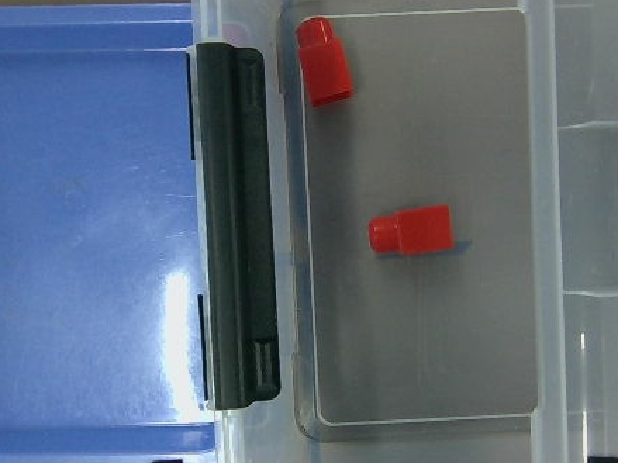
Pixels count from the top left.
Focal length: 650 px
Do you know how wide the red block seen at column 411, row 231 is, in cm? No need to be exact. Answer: ~3 cm
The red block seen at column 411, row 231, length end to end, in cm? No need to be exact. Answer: ~6 cm
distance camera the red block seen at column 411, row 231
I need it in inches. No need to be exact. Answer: ~18 in
